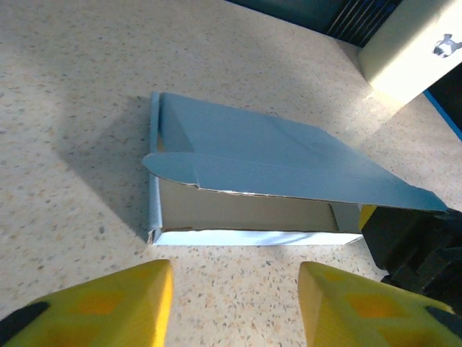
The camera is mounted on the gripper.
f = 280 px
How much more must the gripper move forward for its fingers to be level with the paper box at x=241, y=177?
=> That'd be 5.7 cm.
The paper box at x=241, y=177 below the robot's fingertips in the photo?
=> No.
